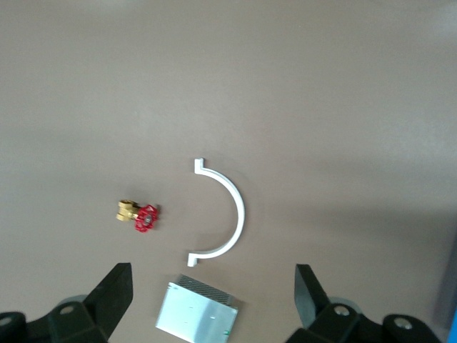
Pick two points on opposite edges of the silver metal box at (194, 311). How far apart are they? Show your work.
True size: about 13.1 cm
Opposite edges: (164, 299), (232, 327)
Size in pixels = sqrt((232 - 164)^2 + (327 - 299)^2) = 74 px
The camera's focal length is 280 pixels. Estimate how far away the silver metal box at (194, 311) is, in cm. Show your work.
Distance from the camera = focal length * true size / size in pixels = 280 * 13.1 / 74 = 49.6 cm
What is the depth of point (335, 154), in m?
0.464
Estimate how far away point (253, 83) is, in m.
0.472
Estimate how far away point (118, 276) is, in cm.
13.3
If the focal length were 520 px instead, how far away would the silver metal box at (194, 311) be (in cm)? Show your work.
Distance from the camera = focal length * true size / size in pixels = 520 * 13.1 / 74 = 92.1 cm
